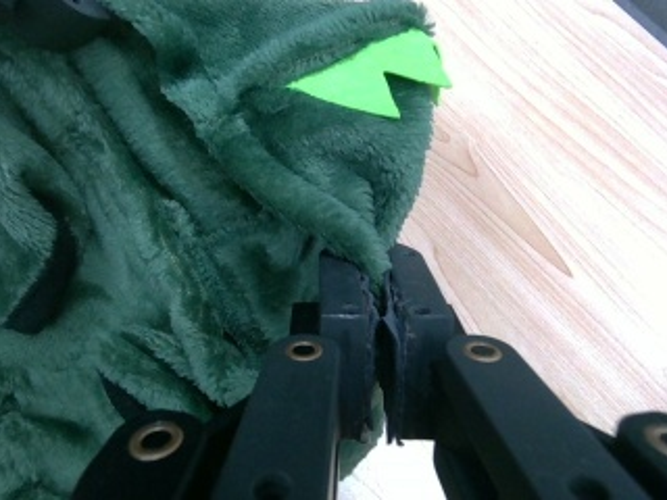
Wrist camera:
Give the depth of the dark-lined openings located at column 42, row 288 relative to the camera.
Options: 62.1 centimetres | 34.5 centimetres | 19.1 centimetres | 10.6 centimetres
10.6 centimetres
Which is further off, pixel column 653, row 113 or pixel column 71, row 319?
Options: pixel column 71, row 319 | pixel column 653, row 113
pixel column 653, row 113
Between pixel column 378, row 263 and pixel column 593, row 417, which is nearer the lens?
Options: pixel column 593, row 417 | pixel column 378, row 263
pixel column 378, row 263
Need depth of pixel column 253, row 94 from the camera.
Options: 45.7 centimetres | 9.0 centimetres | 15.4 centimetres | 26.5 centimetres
9.0 centimetres
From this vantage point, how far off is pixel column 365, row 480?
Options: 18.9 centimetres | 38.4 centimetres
18.9 centimetres
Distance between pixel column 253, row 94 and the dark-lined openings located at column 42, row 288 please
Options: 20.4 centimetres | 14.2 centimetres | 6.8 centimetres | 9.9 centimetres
6.8 centimetres
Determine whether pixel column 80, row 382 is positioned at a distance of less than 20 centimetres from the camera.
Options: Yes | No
Yes
